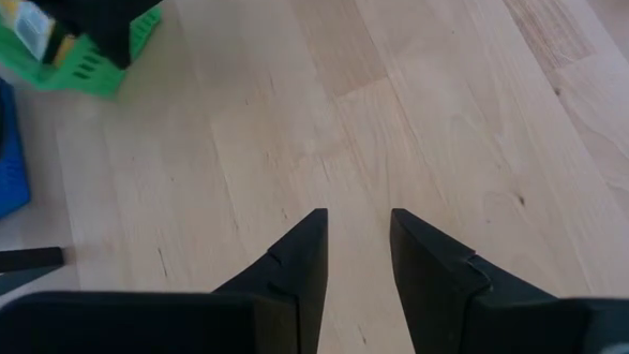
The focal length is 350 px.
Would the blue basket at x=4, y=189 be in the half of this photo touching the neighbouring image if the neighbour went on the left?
yes
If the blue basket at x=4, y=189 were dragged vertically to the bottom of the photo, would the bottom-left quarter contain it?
yes
